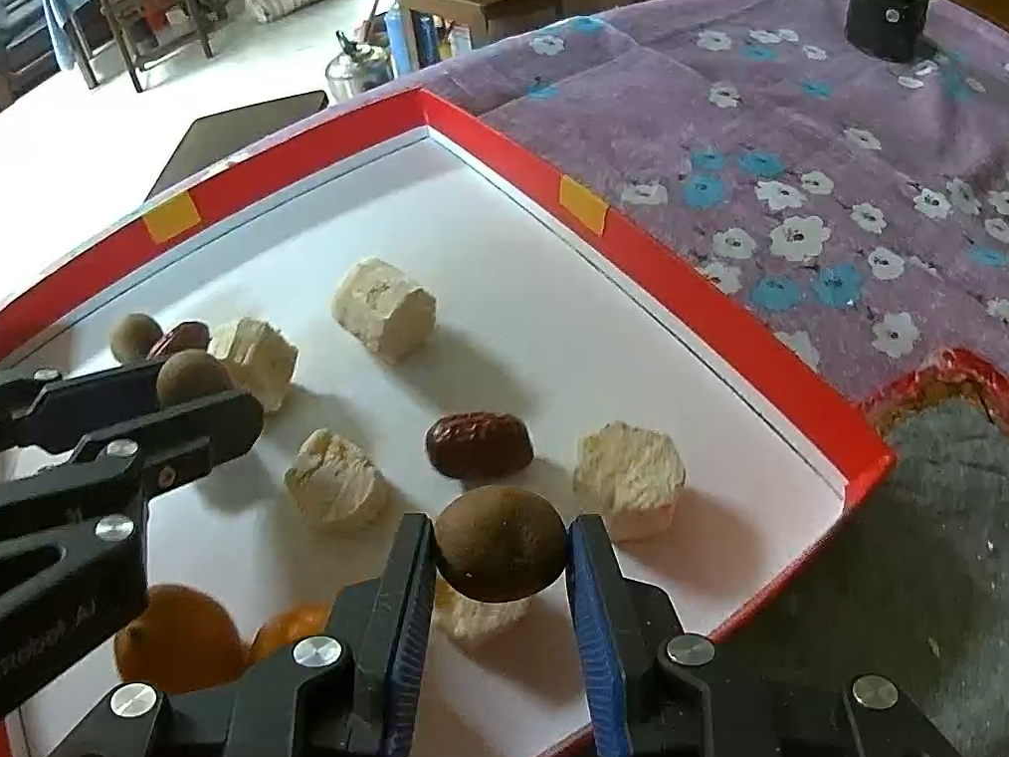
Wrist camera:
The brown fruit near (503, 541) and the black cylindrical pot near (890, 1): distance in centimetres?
Approximately 43.3 centimetres.

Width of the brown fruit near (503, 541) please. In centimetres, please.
Approximately 2.4 centimetres.

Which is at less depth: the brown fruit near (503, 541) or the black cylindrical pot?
The brown fruit.

